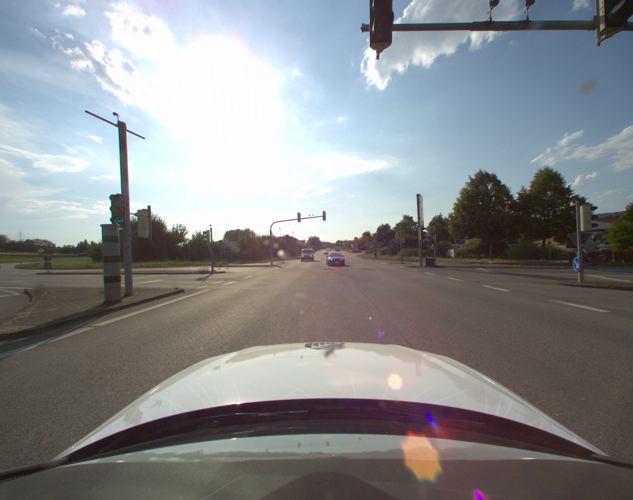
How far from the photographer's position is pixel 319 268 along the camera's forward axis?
75.5 feet

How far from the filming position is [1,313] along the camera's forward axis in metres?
7.17

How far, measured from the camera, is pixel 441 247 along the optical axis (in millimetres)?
38108

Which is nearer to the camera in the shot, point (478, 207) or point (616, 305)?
point (616, 305)

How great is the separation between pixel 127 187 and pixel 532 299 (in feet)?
45.9

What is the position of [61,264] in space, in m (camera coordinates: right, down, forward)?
(-38.28, 2.19, 38.00)

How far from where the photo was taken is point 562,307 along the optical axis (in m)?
6.04

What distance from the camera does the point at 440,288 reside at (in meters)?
9.83

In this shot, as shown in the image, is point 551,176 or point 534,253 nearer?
point 551,176

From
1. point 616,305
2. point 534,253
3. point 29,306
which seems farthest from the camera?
point 534,253

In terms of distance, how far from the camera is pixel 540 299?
7268 mm

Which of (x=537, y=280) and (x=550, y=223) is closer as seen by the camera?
(x=537, y=280)

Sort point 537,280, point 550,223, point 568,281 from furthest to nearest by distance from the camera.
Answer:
1. point 550,223
2. point 537,280
3. point 568,281

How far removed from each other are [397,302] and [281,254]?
50927 millimetres

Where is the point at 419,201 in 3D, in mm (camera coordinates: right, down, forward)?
(9093, -4188, 21462)

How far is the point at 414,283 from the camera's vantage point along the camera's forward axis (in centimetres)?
1150

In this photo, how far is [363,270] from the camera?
63.8 ft

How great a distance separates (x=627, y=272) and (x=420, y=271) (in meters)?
12.1

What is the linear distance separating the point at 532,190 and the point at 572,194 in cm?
326

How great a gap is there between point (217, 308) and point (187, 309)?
0.87 meters

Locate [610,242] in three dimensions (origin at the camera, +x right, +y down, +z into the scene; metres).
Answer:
(35.34, -0.87, 28.85)

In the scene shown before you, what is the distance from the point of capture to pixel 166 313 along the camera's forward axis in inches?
263

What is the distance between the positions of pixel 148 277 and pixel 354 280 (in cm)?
1502
